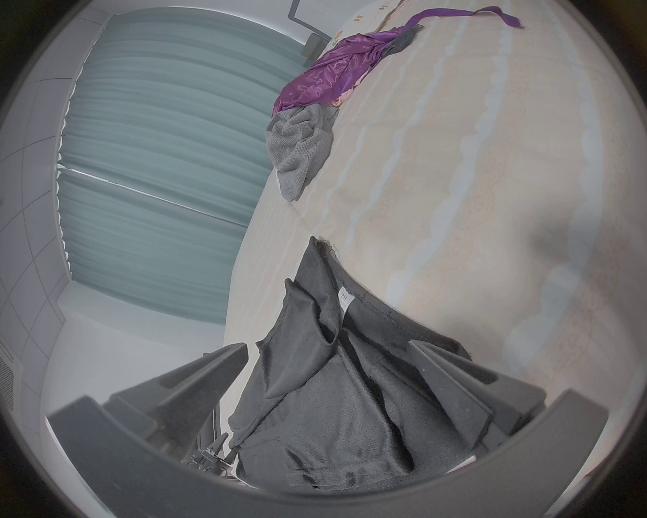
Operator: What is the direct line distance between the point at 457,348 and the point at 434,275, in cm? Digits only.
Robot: 4.3
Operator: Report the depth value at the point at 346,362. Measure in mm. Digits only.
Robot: 112
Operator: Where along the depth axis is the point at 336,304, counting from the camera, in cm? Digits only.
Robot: 14.8
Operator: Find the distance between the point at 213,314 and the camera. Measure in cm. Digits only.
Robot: 214.6
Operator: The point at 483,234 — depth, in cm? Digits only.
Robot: 7.3
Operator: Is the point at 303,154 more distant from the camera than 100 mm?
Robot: yes
